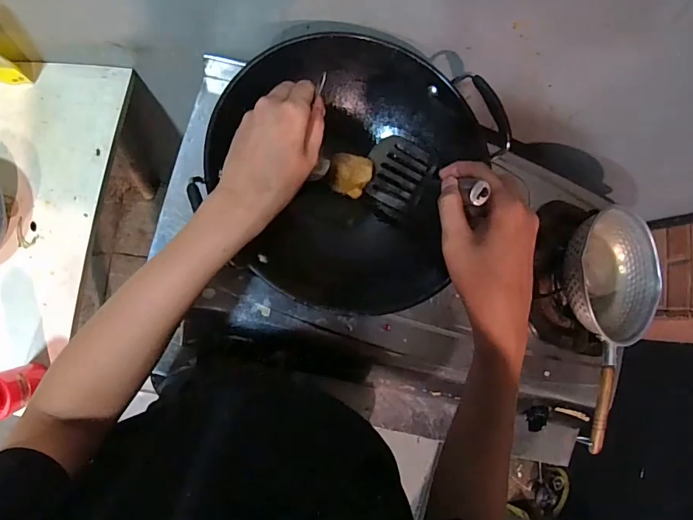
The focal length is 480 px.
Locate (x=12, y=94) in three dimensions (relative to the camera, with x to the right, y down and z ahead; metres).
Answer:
(-0.537, -0.308, 0.632)

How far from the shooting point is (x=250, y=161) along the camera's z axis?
0.36 meters

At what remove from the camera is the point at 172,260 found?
1.109ft

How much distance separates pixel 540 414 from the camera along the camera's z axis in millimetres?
686

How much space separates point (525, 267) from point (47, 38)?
2.363 feet

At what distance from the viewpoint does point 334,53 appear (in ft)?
1.84

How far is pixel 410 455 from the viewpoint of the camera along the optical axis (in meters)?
0.78

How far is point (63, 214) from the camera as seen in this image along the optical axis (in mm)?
639

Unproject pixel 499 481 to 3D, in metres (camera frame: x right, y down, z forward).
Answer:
(0.139, 0.177, 0.360)

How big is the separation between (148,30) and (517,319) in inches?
23.14

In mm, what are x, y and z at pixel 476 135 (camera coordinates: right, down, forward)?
(155, -144, 528)

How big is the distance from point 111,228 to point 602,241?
1.36 m

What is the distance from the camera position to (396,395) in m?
0.72

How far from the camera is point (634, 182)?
2.544 ft

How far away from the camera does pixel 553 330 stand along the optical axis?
2.189 ft
